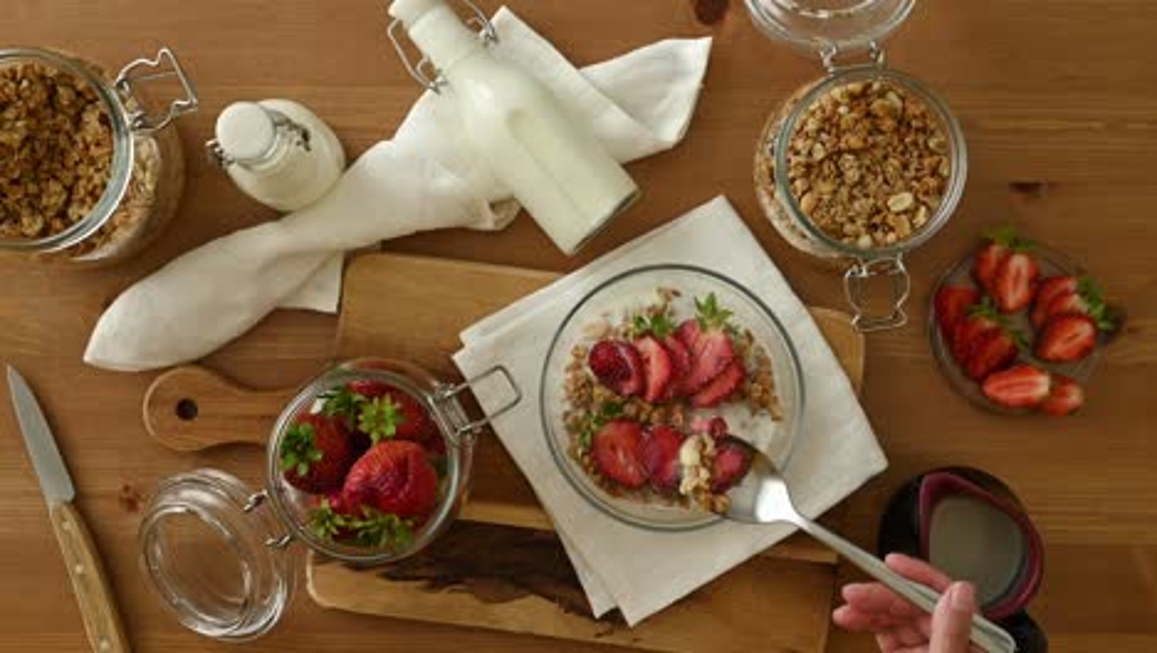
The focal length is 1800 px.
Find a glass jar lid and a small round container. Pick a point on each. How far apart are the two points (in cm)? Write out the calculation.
Glass jar lid: pixel (216, 555), depth ≈ 106.2 cm
Small round container: pixel (258, 528), depth ≈ 103.7 cm
Difference in the image plane ≈ 3.5 cm
Depth difference = 106.2 - 103.7 = 2.5 cm
Straight-line distance = √(difference in the image plane² + depth difference²) = √(3.5² + 2.5²) = 4.3 cm
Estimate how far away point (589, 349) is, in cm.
106.4
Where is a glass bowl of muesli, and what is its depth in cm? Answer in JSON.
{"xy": [668, 394], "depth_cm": 103.8}
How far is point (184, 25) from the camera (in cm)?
107.6
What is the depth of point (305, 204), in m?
1.058
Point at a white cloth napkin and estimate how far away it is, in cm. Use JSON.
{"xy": [391, 201], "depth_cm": 105.2}
